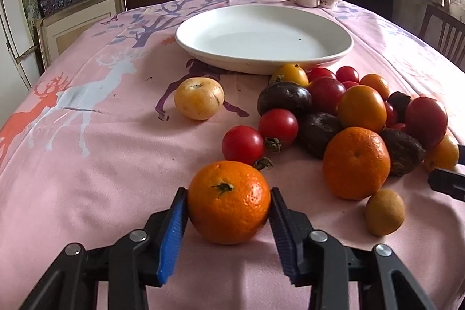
Q: Please work out how wide the pale yellow round fruit at x=199, y=98 is. Report lengths in centimetres. Round it.
A: 4 centimeters
Q: What's the range from the camera to the white plate at x=256, y=39? Report lengths in centimetres. Round it.
A: 32 centimeters
Q: How far back from the lens is the pale yellow round fruit at x=199, y=98? Report lengths in centimetres. Round it.
A: 18 centimeters
Q: How far is it from the pale yellow round fruit at x=199, y=98 over to the white plate at x=256, y=39? Report lengths in centimetres. Round it.
A: 20 centimeters
